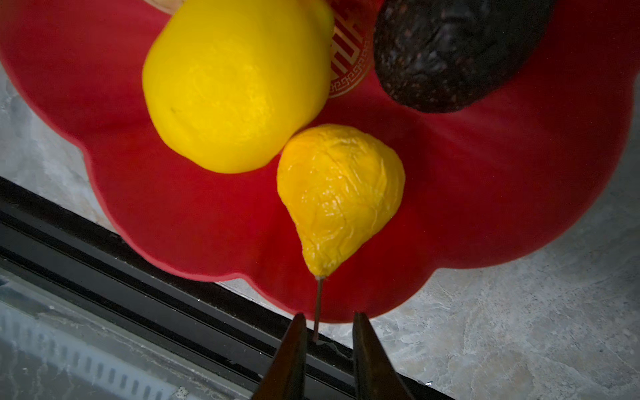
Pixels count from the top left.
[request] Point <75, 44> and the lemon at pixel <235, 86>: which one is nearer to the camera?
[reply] the lemon at pixel <235, 86>
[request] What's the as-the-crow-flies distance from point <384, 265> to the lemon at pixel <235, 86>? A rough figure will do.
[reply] Looks like 0.09m.
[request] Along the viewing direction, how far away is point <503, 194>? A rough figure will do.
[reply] The camera is 0.10m from point <503, 194>.
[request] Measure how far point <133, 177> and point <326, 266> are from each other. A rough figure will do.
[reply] It comes to 0.10m.
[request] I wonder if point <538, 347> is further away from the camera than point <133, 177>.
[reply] yes
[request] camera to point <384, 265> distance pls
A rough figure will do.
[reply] Maybe 0.11m.
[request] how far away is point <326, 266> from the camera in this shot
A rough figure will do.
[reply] About 0.09m.
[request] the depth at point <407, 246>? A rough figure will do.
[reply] 0.11m from the camera.
